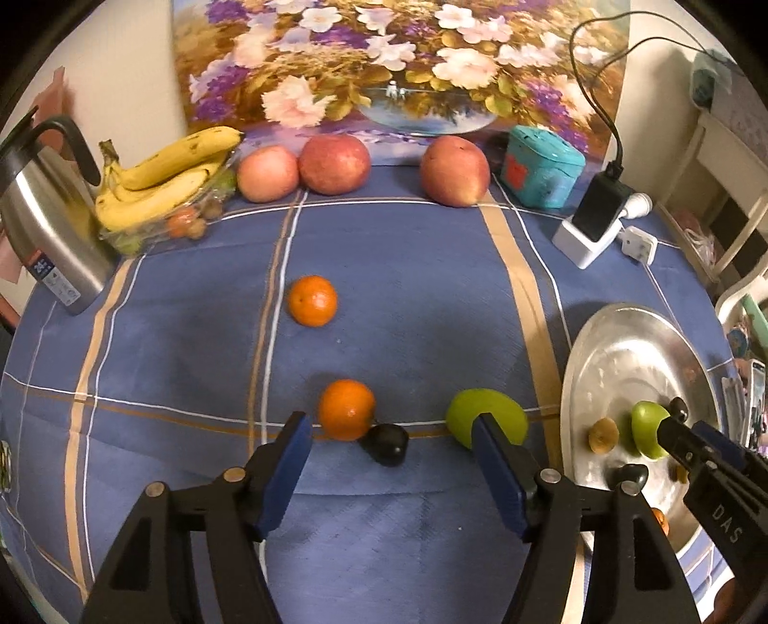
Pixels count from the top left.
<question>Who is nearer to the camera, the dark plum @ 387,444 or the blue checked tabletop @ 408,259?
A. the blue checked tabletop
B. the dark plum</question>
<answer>B</answer>
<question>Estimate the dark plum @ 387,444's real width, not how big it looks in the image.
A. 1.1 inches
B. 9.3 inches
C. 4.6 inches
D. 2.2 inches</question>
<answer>A</answer>
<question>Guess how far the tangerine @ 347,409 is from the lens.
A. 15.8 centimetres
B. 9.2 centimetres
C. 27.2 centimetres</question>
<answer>A</answer>
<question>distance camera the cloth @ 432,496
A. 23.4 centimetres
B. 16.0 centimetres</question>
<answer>B</answer>
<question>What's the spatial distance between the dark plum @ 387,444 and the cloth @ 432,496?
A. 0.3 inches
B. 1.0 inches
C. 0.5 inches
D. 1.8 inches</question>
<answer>D</answer>
